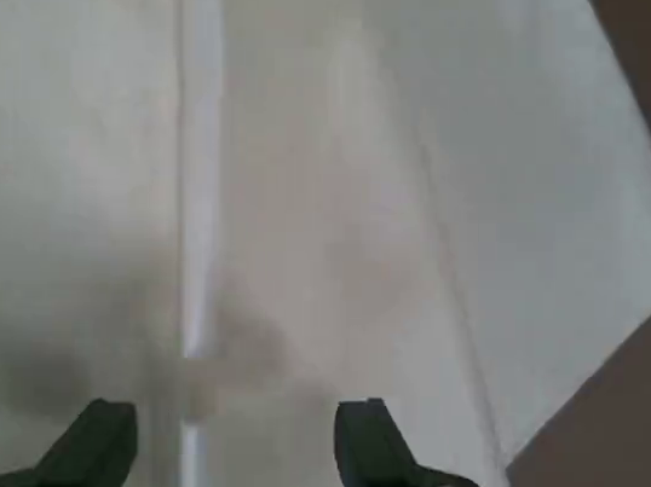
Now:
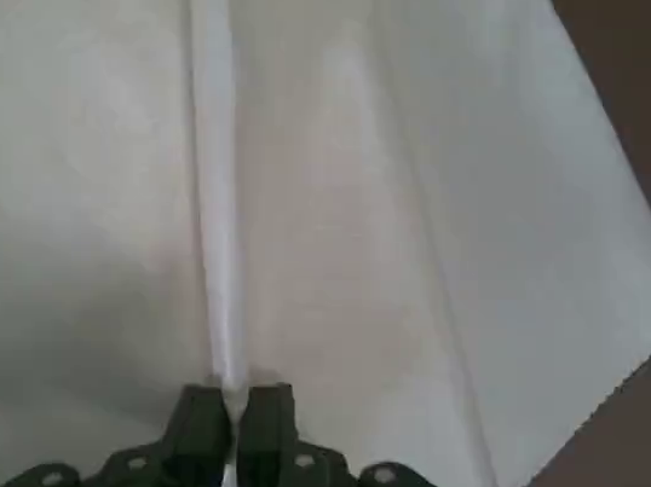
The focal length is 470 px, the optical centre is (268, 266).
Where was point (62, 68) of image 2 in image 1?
[111, 58]
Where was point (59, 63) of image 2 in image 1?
[109, 53]
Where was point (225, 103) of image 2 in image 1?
[260, 83]
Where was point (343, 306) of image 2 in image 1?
[372, 268]
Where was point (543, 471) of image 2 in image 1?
[556, 414]
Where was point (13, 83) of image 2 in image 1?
[69, 75]
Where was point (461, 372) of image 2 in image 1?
[481, 326]
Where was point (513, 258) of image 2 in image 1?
[529, 218]
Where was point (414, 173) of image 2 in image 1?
[435, 142]
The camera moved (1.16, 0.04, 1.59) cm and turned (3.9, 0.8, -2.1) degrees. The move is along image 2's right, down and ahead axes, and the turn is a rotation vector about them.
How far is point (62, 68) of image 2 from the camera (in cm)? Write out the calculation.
Match in image 1: (111, 58)
Lens distortion: small
With the camera's turn undone = (111, 58) rotated by (-3.9, -0.8, 2.1) degrees = (115, 89)
Parallax in x = 115 − 62 = 53 px
Pixels from centre = 115 − 268 = -153 px
Depth = (focal length × move right − pixels from centre × move ahead) ÷ parallax = (470 × 1.16 − (-153) × 1.59) ÷ 53 = (545.2 − (-243.27)) ÷ 53 = 788.47 ÷ 53 = 14.9 cm
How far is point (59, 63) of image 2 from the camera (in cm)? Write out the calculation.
Match in image 1: (109, 53)
Lens distortion: small
With the camera's turn undone = (109, 53) rotated by (-3.9, -0.8, 2.1) degrees = (113, 84)
Parallax in x = 113 − 59 = 54 px
Pixels from centre = 113 − 268 = -155 px
Depth = (focal length × move right − pixels from centre × move ahead) ÷ parallax = (470 × 1.16 − (-155) × 1.59) ÷ 54 = (545.2 − (-246.45)) ÷ 54 = 791.65 ÷ 54 = 14.7 cm
